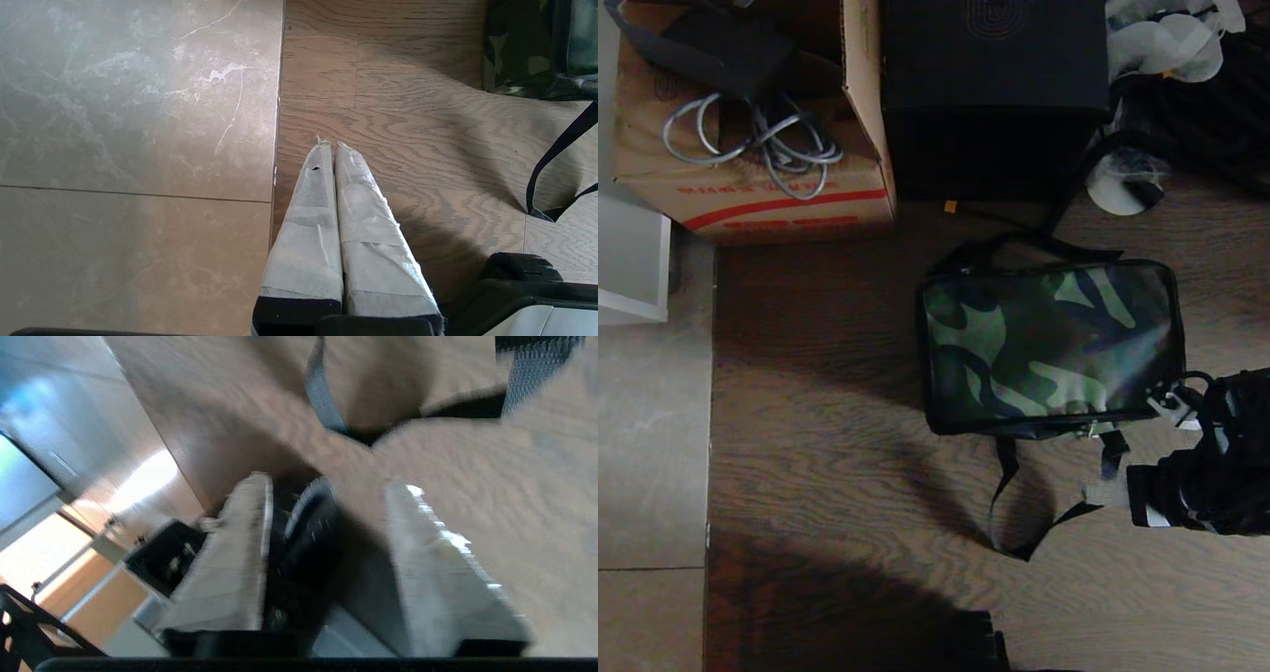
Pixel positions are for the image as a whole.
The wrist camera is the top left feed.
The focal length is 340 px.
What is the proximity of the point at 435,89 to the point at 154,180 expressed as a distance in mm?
518

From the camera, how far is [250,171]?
0.59 meters

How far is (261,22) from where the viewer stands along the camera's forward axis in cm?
59.7

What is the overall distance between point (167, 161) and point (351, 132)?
0.33 m

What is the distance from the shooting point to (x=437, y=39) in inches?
23.30

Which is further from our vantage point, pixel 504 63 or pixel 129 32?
pixel 129 32

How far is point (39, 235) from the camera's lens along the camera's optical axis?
604mm

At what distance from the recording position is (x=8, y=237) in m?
0.61

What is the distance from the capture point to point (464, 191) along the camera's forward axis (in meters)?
0.59

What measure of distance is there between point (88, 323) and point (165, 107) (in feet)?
1.35

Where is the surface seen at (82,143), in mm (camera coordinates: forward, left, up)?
(598, 383, 43)

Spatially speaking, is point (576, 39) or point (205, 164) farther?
point (205, 164)

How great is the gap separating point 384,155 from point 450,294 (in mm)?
273

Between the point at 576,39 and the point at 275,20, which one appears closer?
the point at 576,39

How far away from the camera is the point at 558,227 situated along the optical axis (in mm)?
589

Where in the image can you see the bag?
(556, 34)

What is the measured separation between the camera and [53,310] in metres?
0.60

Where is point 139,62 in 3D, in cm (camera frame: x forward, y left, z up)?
(59.7, 28.1, 18.7)
